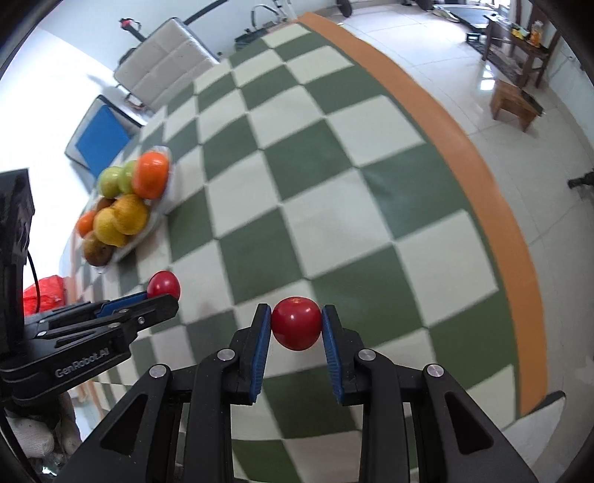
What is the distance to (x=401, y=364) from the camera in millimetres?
153

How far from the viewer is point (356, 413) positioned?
6.20 inches

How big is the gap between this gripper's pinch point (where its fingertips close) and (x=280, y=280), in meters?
0.073

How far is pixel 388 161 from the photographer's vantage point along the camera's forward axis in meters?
0.182

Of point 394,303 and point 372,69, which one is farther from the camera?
point 372,69

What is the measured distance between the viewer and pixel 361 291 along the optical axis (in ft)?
0.574

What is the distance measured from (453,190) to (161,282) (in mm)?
253

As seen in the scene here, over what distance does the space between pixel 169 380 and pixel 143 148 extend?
0.451 m

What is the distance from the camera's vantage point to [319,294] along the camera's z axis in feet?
0.610

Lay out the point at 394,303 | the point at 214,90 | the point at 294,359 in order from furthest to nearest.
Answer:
1. the point at 214,90
2. the point at 294,359
3. the point at 394,303

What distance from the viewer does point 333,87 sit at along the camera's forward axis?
21.4cm

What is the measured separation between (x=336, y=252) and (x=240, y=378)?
0.137m

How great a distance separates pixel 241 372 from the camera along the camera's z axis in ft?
0.230

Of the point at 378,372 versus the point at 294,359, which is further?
the point at 294,359

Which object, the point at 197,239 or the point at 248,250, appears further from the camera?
the point at 197,239

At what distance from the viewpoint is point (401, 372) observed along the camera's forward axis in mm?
68

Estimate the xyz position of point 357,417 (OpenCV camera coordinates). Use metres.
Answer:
(0.054, 0.143, 0.156)

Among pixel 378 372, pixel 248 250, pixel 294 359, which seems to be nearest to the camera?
pixel 378 372

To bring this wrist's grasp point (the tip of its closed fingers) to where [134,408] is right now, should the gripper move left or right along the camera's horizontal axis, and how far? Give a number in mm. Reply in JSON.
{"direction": "left", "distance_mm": 51}

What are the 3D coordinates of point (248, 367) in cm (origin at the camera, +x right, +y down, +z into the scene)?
(-1.6, 4.0, 7.1)

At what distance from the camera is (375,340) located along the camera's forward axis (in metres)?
0.164

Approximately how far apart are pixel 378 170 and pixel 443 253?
9.0 cm

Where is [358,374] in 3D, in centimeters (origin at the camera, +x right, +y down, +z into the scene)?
(2.2, 4.2, 6.8)

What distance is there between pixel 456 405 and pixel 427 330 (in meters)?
0.119

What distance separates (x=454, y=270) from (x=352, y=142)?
14.7 cm

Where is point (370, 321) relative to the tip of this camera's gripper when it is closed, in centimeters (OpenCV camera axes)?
(5.8, 1.8, 3.9)

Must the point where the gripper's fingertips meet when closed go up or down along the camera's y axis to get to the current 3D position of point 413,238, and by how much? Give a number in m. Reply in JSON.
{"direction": "up", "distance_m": 0.047}
